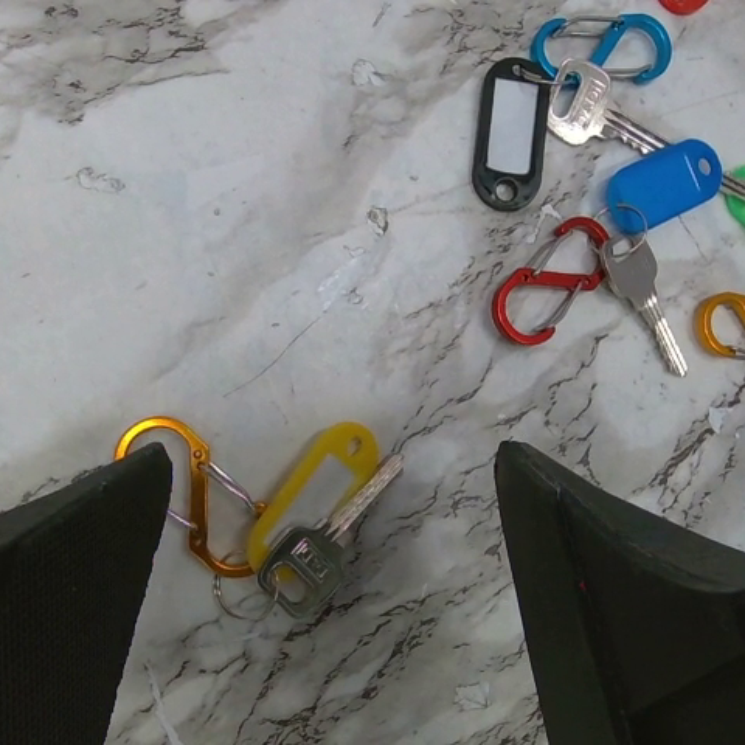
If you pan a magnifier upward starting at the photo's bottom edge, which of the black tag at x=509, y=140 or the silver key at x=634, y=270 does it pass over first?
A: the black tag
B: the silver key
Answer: B: the silver key
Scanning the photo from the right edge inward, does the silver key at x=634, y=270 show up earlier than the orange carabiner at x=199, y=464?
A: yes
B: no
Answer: A: yes
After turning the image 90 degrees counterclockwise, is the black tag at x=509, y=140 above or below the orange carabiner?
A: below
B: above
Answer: B: above
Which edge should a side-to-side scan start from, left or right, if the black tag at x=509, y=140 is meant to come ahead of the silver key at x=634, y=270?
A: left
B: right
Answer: A: left
